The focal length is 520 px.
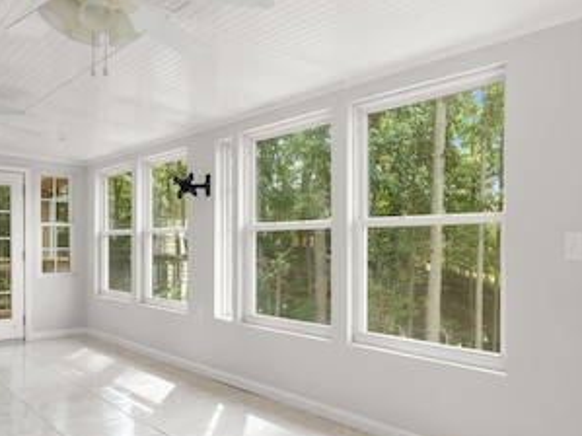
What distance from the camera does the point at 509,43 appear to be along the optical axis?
2.72 metres

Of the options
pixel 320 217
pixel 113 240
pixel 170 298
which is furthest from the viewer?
pixel 113 240

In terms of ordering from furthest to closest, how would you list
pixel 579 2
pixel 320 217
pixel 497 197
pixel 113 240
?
pixel 113 240
pixel 320 217
pixel 497 197
pixel 579 2

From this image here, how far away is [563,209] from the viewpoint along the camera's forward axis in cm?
247

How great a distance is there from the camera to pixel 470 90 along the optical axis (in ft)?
10.1

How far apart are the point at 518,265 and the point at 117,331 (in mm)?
5152

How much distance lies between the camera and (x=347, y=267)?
3623 mm

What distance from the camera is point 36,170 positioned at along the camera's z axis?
6988 mm

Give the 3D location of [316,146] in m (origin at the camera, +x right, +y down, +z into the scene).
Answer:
(0.22, -0.56, 4.12)

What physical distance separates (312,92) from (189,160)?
72.5 inches

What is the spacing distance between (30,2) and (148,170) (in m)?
3.73

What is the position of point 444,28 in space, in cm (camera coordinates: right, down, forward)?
(81, -99, 270)

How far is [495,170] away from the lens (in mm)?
2933

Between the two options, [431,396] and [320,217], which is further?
[320,217]

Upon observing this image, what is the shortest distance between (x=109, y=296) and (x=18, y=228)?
1392mm

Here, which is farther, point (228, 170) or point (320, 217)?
point (228, 170)

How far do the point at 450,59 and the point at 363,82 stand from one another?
0.69 metres

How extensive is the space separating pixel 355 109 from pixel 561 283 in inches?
72.4

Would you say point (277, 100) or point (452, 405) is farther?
point (277, 100)

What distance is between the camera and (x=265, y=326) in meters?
4.39

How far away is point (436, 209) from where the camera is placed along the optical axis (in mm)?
3241

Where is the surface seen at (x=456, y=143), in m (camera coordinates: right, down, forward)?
(1.03, -0.46, 3.17)

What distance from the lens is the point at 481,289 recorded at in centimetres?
302
